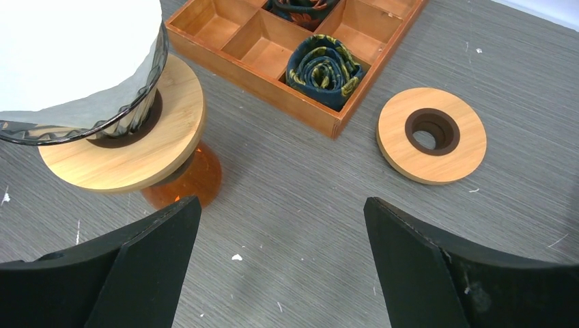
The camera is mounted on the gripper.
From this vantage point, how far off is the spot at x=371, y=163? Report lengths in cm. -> 34.5 cm
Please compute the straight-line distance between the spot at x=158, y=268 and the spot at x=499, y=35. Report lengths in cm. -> 51.9 cm
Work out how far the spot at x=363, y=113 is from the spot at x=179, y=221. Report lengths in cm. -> 29.9 cm
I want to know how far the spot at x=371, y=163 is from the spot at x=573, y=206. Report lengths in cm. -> 22.1 cm
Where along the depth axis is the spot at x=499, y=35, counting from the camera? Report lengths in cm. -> 41.6 cm
